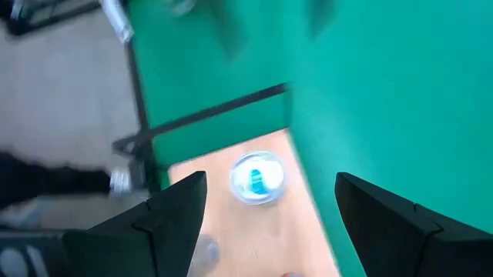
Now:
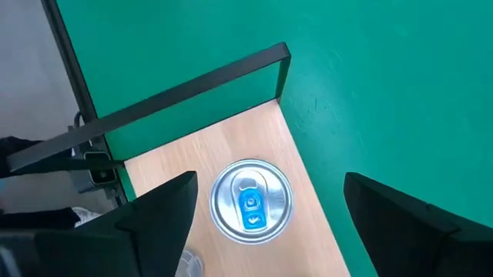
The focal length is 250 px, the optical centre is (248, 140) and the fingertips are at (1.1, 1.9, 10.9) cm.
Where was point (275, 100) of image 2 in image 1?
[284, 129]
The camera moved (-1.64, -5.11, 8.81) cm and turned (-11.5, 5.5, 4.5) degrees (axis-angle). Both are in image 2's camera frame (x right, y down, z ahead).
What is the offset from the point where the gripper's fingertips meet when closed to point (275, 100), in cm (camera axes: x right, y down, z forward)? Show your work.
Match in image 1: (284, 129)
Lens distortion: small
With the camera's turn undone = (284, 129) rotated by (11.5, -5.5, -4.5) degrees = (257, 76)
Parallax in y = 76 − 100 = -24 px
Pixels from centre = 76 − 140 = -64 px
Depth = (focal length × move down − pixels from centre × move ahead) / parallax = (250 × (-5.11) − (-64) × 8.81) / (-24) = (-1277.5 − (-563.84)) / (-24) = -713.66 / (-24) = 29.7 cm
Right of the camera = (x − centre x) × depth / focal length = (275 − 248) × 29.7 / 250 = 3.2 cm
Down from the camera = (y − centre y) × depth / focal length = (100 − 140) × 29.7 / 250 = -4.8 cm
From the fingertips = (right, down, depth) − fingertips = (3.2, -4.8, 29.7) − (1.1, 1.9, 10.9) = (2.1, -6.7, 18.8) cm
Would closing now pinch that exact spot? no
